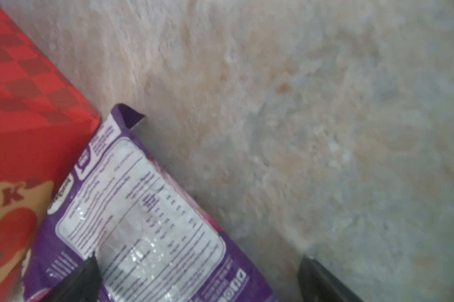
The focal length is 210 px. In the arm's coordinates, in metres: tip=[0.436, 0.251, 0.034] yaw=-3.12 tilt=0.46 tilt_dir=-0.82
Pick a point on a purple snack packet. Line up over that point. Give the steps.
Purple snack packet: at (184, 285)
Where the gripper would land: (198, 270)
Offset right in the picture ≈ -0.001 m
Offset up in the picture ≈ 0.004 m
Picture right, in the arm's axes = (cos(yaw), sin(yaw)) = (cos(-3.12), sin(-3.12)) = (-1.000, -0.022)
Picture up, in the arm's axes = (-sin(yaw), cos(yaw)) = (0.022, -1.000)
Move = offset right × picture right + offset up × picture up = -0.001 × (-1.000, -0.022) + 0.004 × (0.022, -1.000) = (0.001, -0.004) m
Goal = tip + move = (0.436, 0.251) + (0.001, -0.004) = (0.437, 0.247) m
Length of the move = √(0.001² + (-0.004)²) = 0.004 m
Lined up to begin with (within 0.02 m)? 0.004 < 0.02, so yes
